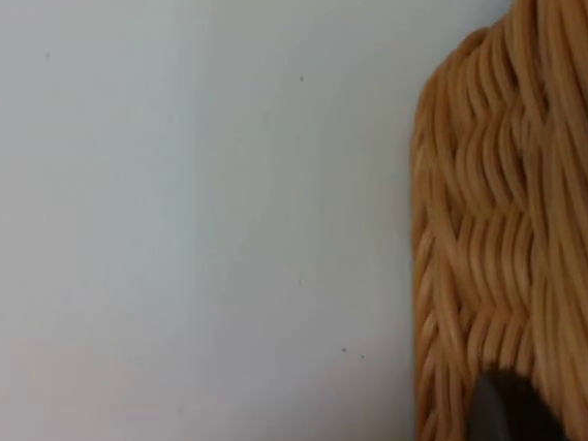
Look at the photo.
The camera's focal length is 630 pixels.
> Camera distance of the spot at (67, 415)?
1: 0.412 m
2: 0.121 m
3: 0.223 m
2
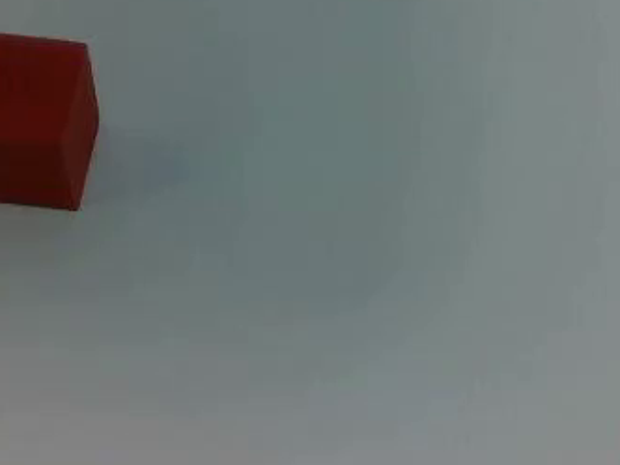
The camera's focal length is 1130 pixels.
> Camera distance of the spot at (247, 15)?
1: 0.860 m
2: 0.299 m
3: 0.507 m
3
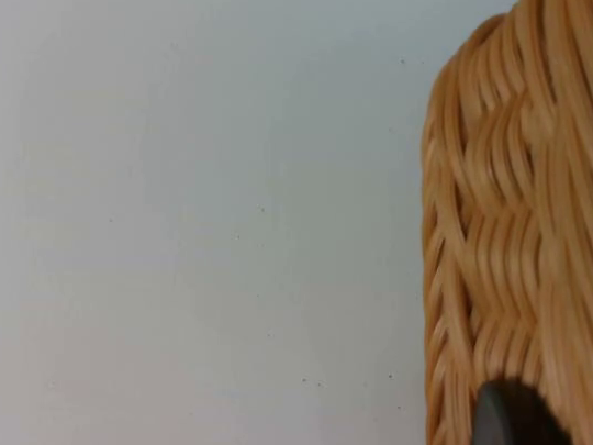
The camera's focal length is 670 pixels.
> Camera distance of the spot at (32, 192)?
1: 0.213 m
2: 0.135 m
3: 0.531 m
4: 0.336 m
1
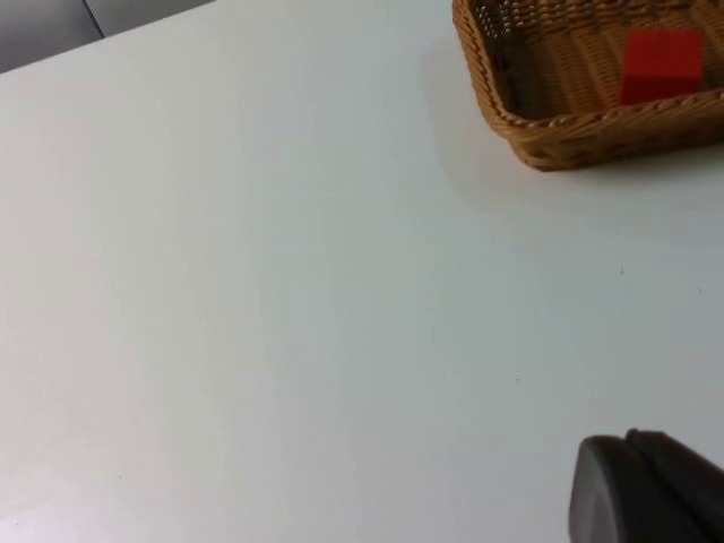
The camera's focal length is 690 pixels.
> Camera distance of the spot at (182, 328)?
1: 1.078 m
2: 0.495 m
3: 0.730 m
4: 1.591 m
2
